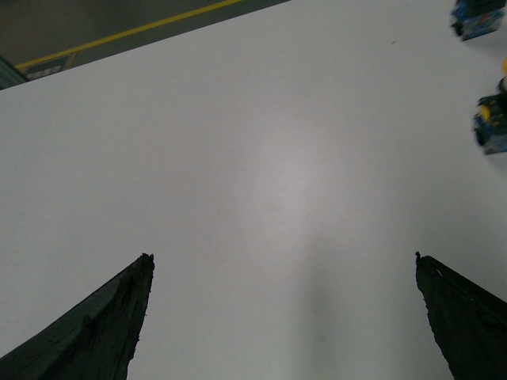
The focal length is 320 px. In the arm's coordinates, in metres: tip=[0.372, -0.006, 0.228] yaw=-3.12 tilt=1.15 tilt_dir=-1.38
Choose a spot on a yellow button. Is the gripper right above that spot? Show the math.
Yellow button: at (486, 112)
Spot straight below the gripper: (337, 342)
Error right in the picture ≈ 0.133 m
Error up in the picture ≈ 0.144 m
Picture right, in the arm's axes = (cos(yaw), sin(yaw)) = (cos(-3.12), sin(-3.12)) = (-1.000, -0.022)
Picture up, in the arm's axes = (-sin(yaw), cos(yaw)) = (0.022, -1.000)
Move = error right × picture right + error up × picture up = 0.133 × (-1.000, -0.022) + 0.144 × (0.022, -1.000) = (-0.130, -0.147) m
Goal = tip + move = (0.372, -0.006) + (-0.130, -0.147) = (0.242, -0.153) m
Distance to move = √((-0.130)² + (-0.147)²) = 0.196 m
Lined up (within 0.02 m)? 0.196 ≥ 0.02, so no
